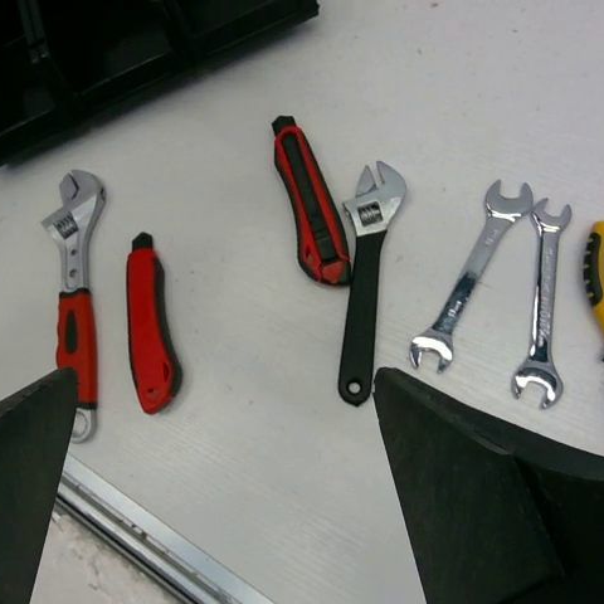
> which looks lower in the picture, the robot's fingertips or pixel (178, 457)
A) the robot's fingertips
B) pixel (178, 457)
B
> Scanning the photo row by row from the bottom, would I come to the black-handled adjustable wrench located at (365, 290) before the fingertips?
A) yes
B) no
B
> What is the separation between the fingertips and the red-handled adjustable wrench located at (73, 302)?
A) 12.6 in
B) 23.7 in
A
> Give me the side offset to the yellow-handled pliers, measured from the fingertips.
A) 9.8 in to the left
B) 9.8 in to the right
B
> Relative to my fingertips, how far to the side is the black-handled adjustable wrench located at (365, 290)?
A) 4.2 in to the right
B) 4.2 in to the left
A
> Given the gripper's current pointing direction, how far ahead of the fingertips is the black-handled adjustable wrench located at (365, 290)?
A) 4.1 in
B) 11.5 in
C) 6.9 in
C
